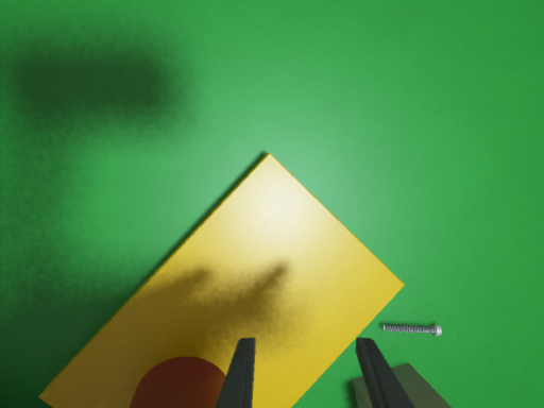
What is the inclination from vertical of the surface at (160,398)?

0 deg

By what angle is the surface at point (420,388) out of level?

90 deg

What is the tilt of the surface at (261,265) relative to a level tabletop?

0 deg

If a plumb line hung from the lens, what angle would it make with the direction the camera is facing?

10 deg

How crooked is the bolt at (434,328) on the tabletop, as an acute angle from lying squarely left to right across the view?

6 deg

